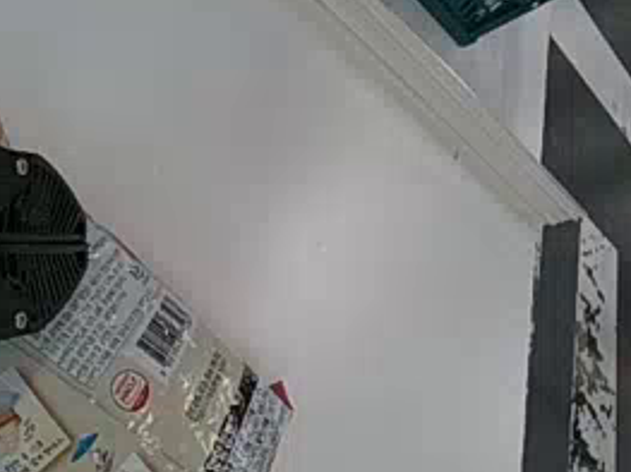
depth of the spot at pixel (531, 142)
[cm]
57.6 cm
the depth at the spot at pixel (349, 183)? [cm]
36.9 cm
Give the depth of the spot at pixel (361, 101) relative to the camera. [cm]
39.5 cm
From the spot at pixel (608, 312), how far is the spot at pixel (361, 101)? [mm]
2624 mm
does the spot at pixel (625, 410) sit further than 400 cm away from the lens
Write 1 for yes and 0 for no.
0
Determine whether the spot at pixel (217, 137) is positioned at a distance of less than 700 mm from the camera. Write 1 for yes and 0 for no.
1
